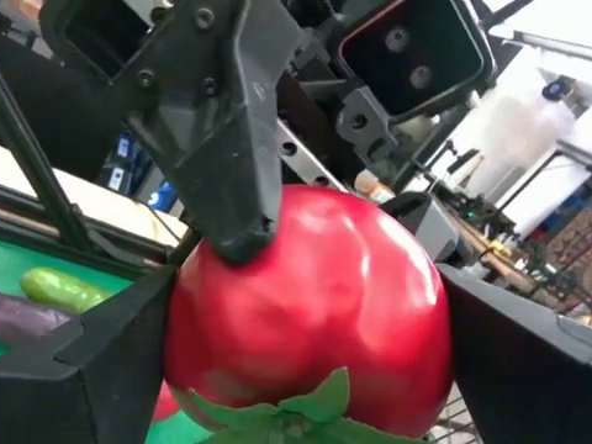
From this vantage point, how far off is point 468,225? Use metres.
about 3.743 m
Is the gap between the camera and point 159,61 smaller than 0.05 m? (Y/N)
N
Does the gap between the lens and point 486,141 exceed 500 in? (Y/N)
N
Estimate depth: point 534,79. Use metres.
about 4.773 m
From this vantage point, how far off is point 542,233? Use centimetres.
about 456.3 cm
